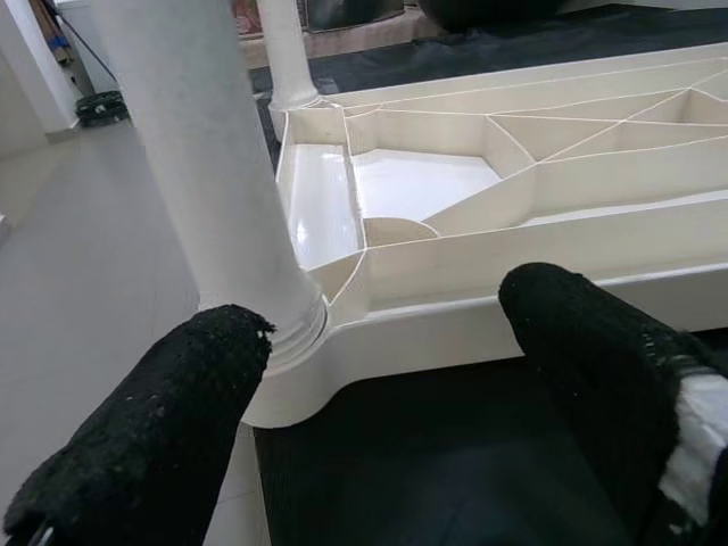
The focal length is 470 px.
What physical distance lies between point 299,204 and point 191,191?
17.4cm

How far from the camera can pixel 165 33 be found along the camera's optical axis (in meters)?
0.11

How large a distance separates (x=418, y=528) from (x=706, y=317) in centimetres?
13.2

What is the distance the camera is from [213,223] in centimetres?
13.5

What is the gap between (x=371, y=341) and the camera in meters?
0.18

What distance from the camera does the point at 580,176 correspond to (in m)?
0.24

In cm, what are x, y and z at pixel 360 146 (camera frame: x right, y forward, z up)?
(-0.5, 38.3, 10.1)

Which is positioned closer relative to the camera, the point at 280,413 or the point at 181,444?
the point at 181,444

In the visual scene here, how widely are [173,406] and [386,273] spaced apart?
117 millimetres

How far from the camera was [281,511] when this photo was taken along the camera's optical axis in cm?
16.3

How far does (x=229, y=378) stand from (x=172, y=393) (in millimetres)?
14

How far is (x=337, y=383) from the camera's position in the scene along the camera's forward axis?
188 millimetres

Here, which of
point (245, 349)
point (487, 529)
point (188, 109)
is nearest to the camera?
point (245, 349)

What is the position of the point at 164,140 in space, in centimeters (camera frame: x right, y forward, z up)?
(-5.3, 12.4, 3.4)

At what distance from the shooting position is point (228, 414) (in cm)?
8.0

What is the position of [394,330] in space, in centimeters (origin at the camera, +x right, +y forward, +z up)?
(1.0, 17.5, -2.3)

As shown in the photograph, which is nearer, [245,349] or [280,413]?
[245,349]

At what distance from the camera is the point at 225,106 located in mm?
124

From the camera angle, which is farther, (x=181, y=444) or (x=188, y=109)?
(x=188, y=109)

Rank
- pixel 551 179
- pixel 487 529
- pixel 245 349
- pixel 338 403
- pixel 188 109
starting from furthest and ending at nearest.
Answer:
pixel 551 179, pixel 338 403, pixel 487 529, pixel 188 109, pixel 245 349

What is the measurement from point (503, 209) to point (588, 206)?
57mm

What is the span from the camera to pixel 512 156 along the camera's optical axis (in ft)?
0.95

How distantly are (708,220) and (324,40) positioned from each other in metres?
1.02
